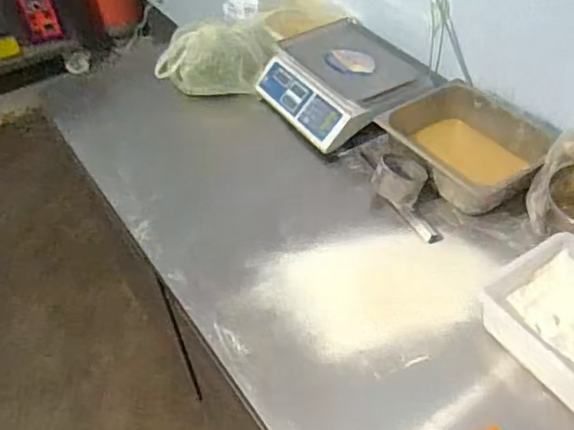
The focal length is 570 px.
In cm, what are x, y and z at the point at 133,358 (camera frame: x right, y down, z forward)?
(-49.5, 46.7, 186.2)

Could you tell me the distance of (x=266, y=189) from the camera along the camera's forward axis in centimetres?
128.3

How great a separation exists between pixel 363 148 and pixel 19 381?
1.43 meters

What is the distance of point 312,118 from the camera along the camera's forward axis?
4.401 feet

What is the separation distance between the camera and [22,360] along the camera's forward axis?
6.503 ft

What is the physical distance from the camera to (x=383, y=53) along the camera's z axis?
144.4 centimetres

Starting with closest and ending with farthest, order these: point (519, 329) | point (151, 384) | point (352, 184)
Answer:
1. point (519, 329)
2. point (352, 184)
3. point (151, 384)

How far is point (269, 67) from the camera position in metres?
1.48

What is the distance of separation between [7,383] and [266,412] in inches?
55.89

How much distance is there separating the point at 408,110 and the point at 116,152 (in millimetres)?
681

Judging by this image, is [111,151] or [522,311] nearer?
[522,311]

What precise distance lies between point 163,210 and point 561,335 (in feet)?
2.68

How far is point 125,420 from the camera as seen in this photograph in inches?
68.83

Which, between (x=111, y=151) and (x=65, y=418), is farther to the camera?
(x=65, y=418)

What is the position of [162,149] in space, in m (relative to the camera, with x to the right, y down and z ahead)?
(-0.294, -0.154, 1.381)

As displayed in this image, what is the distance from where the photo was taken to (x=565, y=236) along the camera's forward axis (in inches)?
39.14

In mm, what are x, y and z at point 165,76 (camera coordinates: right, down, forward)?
(-308, -352, 1493)

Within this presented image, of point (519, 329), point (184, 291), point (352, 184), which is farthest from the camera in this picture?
point (352, 184)

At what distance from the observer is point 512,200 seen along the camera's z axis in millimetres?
1177

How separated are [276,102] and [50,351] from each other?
1226mm

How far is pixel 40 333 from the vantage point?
2053 millimetres

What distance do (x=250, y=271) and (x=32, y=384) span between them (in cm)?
124.0

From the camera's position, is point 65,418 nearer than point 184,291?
No
